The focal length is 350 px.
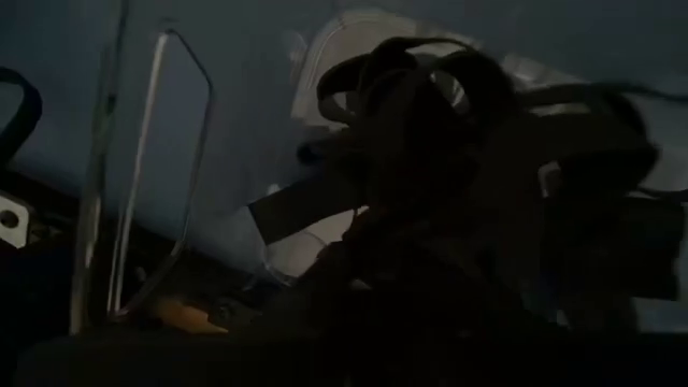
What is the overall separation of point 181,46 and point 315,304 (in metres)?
0.15

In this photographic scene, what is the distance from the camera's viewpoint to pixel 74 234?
0.546 feet

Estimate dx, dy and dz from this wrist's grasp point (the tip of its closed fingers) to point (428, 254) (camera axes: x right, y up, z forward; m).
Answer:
(0.013, 0.003, -0.013)

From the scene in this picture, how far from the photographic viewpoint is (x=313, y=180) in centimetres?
15.3

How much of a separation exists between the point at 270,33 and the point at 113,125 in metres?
0.10

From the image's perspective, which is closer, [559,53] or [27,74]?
[559,53]

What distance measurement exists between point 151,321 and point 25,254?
0.234ft

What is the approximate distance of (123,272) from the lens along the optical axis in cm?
17.4

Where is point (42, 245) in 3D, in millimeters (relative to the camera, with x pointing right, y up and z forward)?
(-135, -22, 152)

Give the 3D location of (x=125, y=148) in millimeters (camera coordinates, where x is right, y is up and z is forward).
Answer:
(-116, 25, 181)

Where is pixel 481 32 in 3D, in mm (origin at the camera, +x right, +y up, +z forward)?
(58, 70, 149)

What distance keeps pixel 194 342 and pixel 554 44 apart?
0.566 ft

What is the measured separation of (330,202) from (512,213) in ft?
0.24

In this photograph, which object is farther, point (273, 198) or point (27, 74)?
point (27, 74)

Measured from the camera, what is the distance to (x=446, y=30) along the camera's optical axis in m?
0.15

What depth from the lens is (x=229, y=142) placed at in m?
0.17

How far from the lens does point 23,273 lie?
135 mm

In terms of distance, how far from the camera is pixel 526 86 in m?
0.15

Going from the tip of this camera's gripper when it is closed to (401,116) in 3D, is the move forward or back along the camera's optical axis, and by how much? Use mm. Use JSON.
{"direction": "forward", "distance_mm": 25}

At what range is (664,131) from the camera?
0.15 m

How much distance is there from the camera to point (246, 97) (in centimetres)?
16.7

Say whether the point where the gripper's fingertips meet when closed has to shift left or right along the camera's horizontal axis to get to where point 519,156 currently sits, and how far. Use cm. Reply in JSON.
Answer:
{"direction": "right", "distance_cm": 5.7}

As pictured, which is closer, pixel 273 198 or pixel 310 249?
pixel 273 198

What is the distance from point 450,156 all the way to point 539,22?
0.07 meters

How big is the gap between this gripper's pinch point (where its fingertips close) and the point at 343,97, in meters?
0.07
